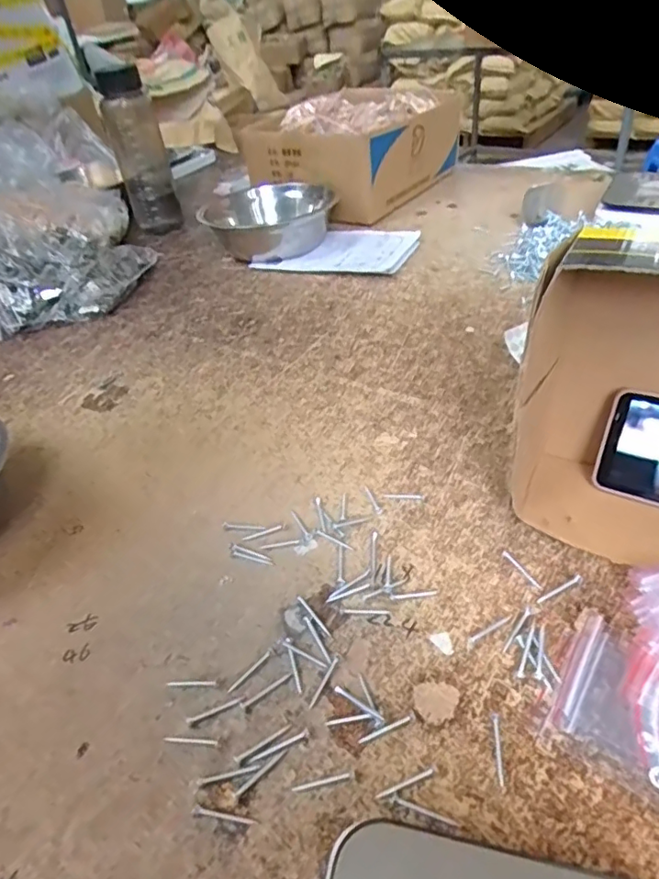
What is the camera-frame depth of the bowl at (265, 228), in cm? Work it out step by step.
Edge pixels: (196, 217), (333, 207)
Real size across the line of sight ~ 21.1 cm
Apparent size = sqrt((333 - 196)**2 + (217 - 207)**2) = 137 px
Focal length ~ 550 px
Distance from the camera = focal length * real size / apparent size = 550 * 21.1 / 137 = 84.7 cm
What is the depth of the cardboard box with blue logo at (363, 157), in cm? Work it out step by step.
Edge pixels: (238, 148), (458, 148)
Real size across the line of sight ~ 38.2 cm
Apparent size = 458 - 238 = 220 px
Distance from the camera = focal length * real size / apparent size = 550 * 38.2 / 220 = 95.5 cm
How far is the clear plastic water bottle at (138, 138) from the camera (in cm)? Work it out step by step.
Edge pixels: (111, 66), (166, 232)
Real size across the line of sight ~ 29.1 cm
Apparent size = sqrt((166 - 111)**2 + (232 - 66)**2) = 175 px
Distance from the camera = focal length * real size / apparent size = 550 * 29.1 / 175 = 91.5 cm
